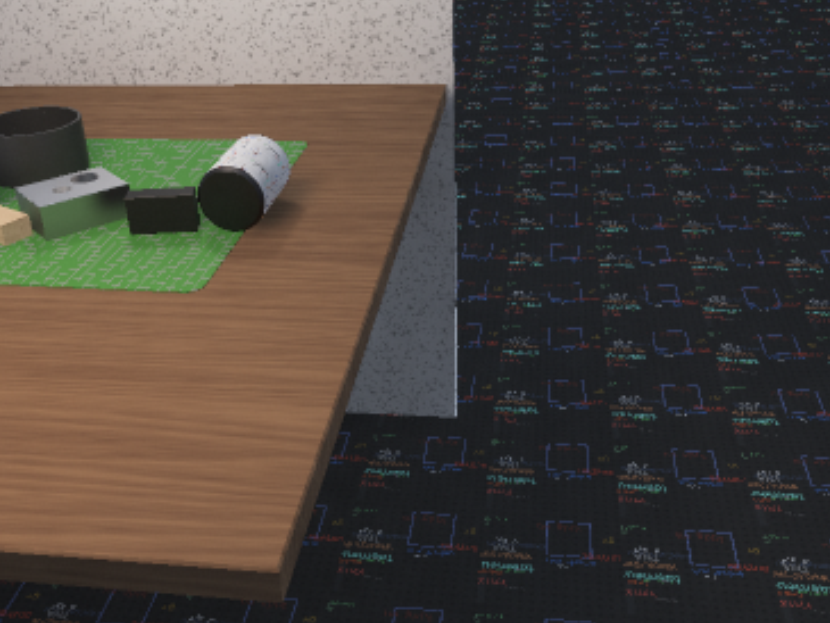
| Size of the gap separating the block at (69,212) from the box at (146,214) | 0.028 m |
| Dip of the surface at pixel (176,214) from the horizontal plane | 90 degrees |
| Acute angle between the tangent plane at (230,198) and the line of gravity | 0 degrees |
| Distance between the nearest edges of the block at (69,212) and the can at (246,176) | 0.092 m |
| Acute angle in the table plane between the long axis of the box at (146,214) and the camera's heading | 87 degrees |
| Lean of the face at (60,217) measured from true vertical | 1 degree |
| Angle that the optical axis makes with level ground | 28 degrees |
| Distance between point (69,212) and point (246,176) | 0.204 m |
